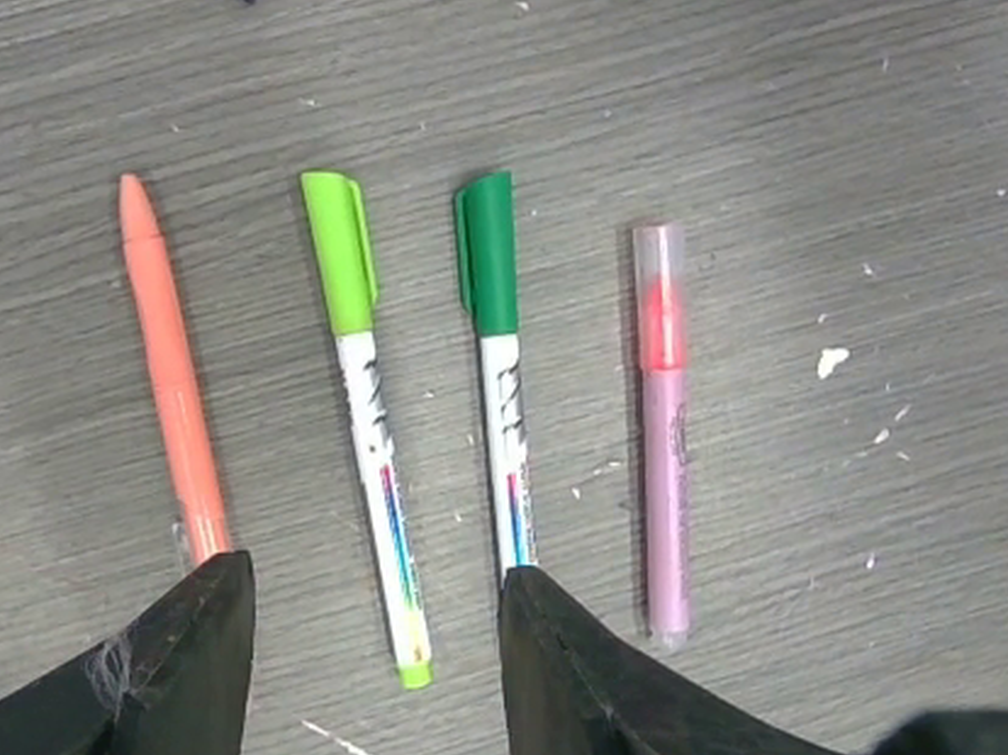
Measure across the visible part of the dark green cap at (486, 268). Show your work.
Physical size ≈ 4.0 cm
Endpoints: (482, 180), (490, 335)
Size in pixels = √((490 - 482)² + (335 - 180)²) = 155 px
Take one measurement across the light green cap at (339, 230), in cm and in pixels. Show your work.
Physical size ≈ 4.1 cm
Endpoints: (328, 173), (360, 333)
Size in pixels = √((360 - 328)² + (333 - 173)²) = 163 px
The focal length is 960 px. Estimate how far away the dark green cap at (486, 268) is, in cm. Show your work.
Distance = focal length × physical size / size in pixels = 960 × 4.0 / 155 = 24.8 cm
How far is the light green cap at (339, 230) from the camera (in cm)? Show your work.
Distance = focal length × physical size / size in pixels = 960 × 4.1 / 163 = 24.1 cm
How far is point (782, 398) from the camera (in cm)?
27.3
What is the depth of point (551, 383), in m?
0.265
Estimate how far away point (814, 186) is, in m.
0.263
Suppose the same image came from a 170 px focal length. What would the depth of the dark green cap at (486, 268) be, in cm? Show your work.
Distance = focal length × physical size / size in pixels = 170 × 4.0 / 155 = 4.4 cm
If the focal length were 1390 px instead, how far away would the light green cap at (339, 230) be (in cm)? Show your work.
Distance = focal length × physical size / size in pixels = 1390 × 4.1 / 163 = 35.0 cm
